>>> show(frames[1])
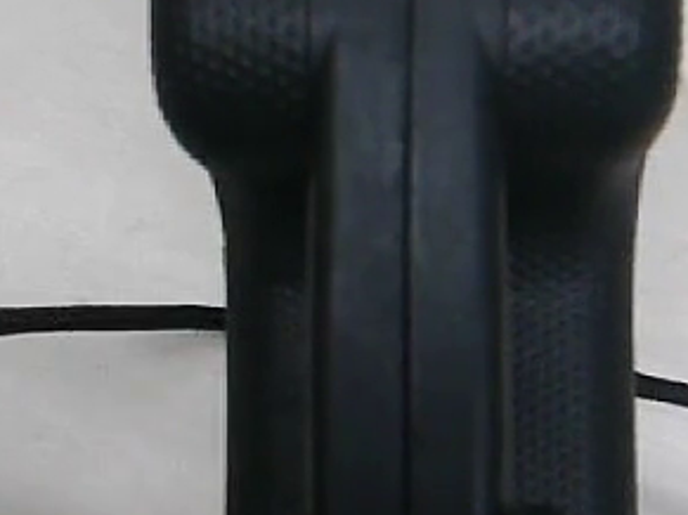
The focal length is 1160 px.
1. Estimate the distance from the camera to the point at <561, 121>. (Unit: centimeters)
11.9
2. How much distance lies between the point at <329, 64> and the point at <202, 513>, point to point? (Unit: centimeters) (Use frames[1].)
22.2
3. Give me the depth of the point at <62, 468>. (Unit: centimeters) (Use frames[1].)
31.8
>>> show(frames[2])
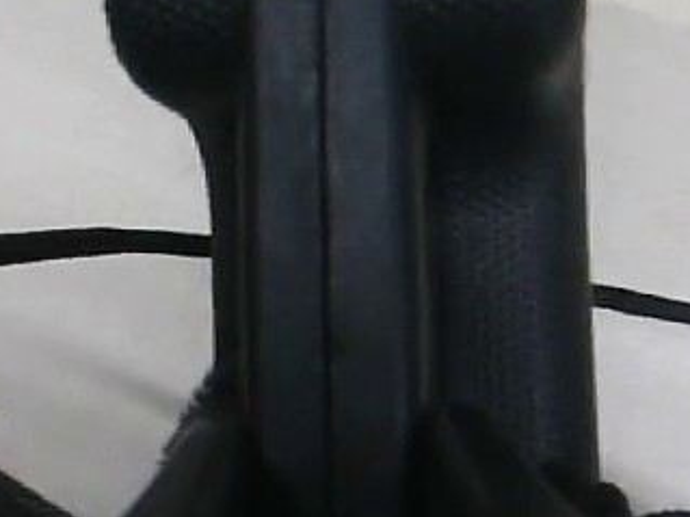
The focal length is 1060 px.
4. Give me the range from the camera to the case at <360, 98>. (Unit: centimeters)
11.1
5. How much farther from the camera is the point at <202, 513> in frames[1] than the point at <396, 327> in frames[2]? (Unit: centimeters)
20.6
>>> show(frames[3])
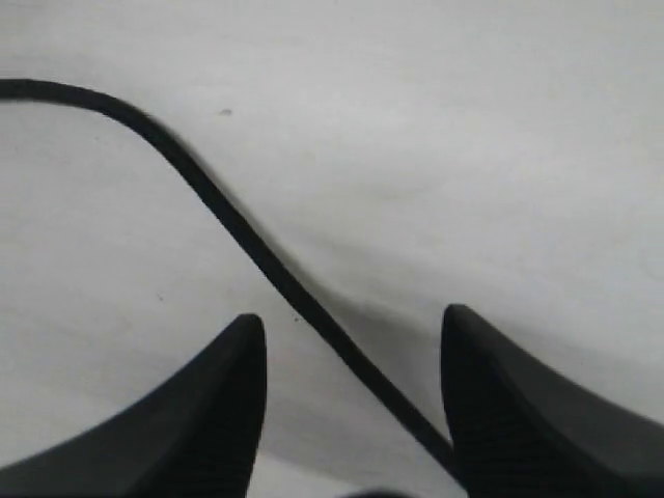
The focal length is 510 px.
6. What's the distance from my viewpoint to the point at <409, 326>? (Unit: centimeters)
17.1
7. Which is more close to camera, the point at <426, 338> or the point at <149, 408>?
point at <149, 408>
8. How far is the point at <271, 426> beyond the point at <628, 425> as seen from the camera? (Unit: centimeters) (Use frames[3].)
11.1
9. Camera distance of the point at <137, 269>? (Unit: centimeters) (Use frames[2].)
32.6
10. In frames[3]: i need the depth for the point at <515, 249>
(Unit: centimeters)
16.6
